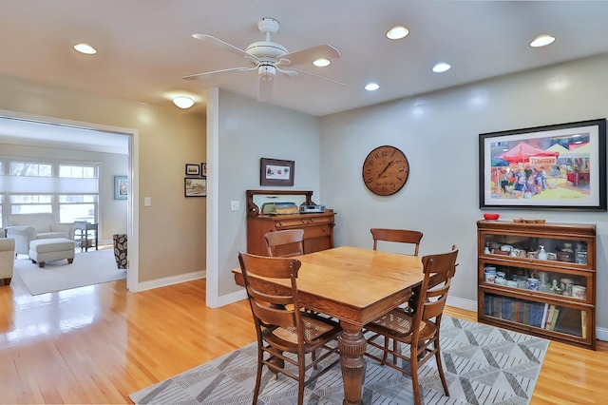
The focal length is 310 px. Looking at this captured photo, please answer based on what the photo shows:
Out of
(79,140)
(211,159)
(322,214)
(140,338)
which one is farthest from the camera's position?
(79,140)

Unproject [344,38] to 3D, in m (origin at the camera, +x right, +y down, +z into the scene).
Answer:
(0.30, -1.23, 2.35)

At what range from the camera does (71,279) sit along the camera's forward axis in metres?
4.62

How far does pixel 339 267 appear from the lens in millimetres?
2111

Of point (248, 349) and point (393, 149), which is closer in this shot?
point (248, 349)

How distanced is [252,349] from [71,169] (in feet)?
25.3

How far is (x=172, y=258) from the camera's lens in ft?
14.5

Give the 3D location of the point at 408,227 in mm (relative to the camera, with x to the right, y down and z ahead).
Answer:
(1265, 306, 3803)

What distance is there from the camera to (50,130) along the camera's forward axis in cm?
604

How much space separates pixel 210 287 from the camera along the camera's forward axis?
11.6 ft

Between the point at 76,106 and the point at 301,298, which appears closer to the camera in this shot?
the point at 301,298

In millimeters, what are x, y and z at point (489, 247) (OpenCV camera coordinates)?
(1789, 435, 3014)

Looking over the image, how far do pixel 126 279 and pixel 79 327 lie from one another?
5.23 ft

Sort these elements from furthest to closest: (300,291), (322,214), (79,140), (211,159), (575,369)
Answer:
(79,140)
(322,214)
(211,159)
(575,369)
(300,291)

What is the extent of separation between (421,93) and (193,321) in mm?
3513

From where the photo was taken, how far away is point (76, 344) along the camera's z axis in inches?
102

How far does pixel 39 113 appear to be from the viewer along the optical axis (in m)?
3.31

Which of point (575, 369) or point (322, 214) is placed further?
point (322, 214)

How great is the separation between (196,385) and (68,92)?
342cm

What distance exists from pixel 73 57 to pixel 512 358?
4.28 m

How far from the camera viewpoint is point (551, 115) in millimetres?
2871

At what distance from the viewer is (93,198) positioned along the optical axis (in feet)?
26.5

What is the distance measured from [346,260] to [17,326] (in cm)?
315
